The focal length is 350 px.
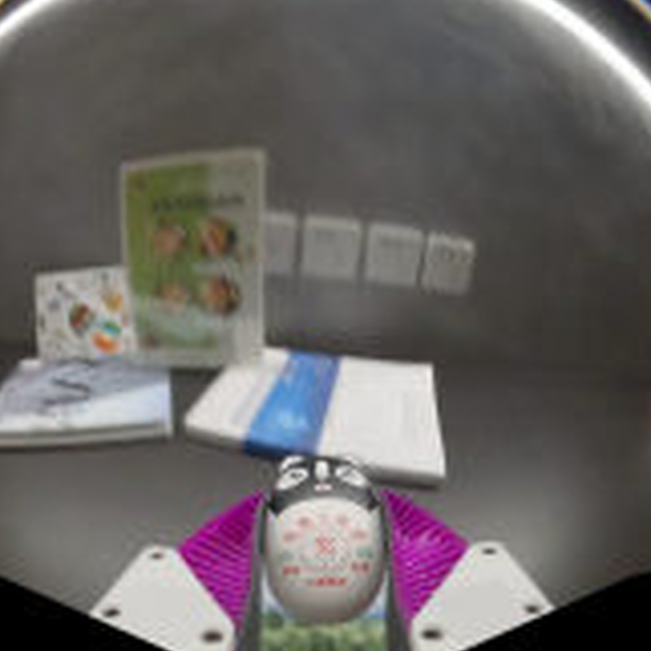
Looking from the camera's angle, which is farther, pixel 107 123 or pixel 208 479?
pixel 107 123

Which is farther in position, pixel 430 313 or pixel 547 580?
pixel 430 313

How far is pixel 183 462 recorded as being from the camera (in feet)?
1.117

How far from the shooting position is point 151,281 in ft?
1.550

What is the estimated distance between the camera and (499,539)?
0.889 feet

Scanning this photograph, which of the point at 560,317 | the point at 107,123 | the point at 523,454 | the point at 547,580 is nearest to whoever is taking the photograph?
the point at 547,580

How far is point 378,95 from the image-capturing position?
0.474 meters

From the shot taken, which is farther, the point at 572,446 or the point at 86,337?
the point at 86,337

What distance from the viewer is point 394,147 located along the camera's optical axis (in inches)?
19.97

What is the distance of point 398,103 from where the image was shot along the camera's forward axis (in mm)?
481

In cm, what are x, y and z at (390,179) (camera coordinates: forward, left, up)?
(52.6, -10.3, 23.4)

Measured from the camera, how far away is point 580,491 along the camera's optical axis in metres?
0.328

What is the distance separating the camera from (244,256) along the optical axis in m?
0.472

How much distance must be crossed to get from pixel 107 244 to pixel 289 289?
1.083ft

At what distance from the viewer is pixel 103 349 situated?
518 mm

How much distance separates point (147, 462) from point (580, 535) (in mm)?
495

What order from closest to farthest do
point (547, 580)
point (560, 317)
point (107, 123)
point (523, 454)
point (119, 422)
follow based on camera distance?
point (547, 580) < point (119, 422) < point (523, 454) < point (107, 123) < point (560, 317)

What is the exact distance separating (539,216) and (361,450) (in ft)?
1.787

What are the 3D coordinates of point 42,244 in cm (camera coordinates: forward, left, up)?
(48.8, 52.6, 16.9)

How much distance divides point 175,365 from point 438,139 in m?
0.560

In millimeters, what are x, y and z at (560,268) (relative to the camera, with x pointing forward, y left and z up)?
(600, -478, 127)

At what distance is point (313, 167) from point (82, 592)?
596mm

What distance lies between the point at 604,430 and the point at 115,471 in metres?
0.751
